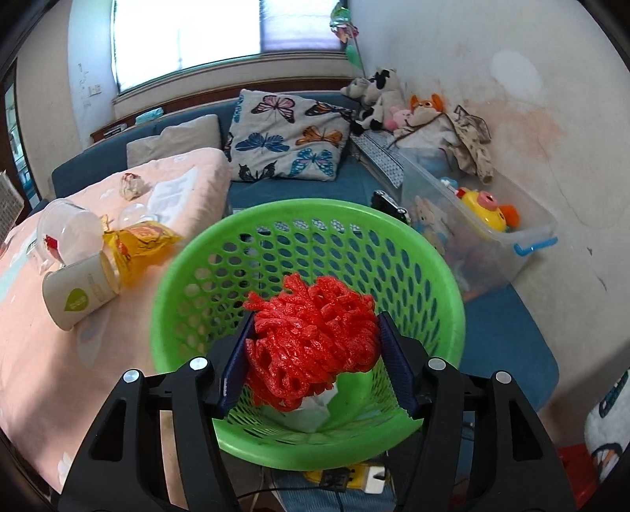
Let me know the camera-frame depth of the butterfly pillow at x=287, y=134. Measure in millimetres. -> about 1034 millimetres
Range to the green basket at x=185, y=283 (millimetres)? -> about 208 millimetres
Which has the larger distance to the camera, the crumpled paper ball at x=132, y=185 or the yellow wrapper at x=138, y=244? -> the crumpled paper ball
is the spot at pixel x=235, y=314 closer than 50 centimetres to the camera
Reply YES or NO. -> YES
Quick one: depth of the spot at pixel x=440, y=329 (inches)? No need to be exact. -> about 7 inches
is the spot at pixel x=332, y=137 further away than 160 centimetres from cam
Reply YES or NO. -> NO
